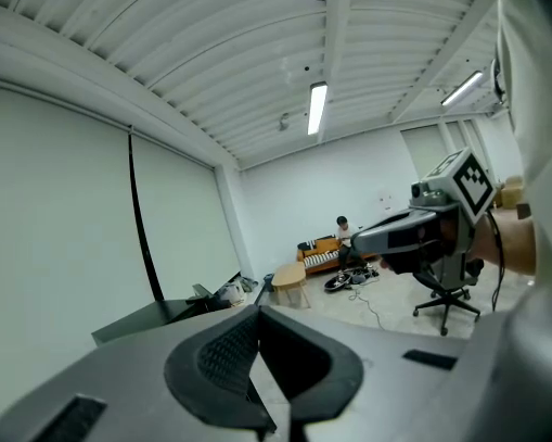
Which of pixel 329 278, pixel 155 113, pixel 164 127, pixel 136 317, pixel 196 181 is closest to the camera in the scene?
pixel 136 317

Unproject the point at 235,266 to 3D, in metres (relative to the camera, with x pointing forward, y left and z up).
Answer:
(2.819, 0.716, -0.826)

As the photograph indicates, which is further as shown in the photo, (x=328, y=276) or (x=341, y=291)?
(x=328, y=276)

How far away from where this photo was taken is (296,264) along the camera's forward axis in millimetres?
3060

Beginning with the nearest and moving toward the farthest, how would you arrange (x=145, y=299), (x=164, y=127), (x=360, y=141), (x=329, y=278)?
(x=145, y=299), (x=164, y=127), (x=329, y=278), (x=360, y=141)

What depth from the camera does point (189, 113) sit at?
5.858ft

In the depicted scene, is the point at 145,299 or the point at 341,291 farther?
the point at 341,291

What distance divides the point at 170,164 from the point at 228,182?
133.3cm

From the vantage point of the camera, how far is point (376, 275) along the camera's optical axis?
2.537 m

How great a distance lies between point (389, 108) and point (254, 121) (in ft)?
10.456

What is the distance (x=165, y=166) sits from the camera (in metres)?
1.670

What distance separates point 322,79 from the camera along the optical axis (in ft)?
6.197

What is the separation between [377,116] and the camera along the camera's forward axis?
11.063 ft

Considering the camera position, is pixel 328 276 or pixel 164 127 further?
pixel 328 276

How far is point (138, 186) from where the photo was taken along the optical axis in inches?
48.21

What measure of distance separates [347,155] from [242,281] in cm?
362.0

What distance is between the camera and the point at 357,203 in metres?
3.701

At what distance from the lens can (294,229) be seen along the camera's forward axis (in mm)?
3897

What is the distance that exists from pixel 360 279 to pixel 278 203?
2.396 metres

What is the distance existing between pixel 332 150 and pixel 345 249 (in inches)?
91.95

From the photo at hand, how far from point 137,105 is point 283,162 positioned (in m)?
3.217

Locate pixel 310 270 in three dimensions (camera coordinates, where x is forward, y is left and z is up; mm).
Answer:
(3238, -716, -1011)

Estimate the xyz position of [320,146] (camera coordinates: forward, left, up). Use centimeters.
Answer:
(378.0, -110.3, 181.9)
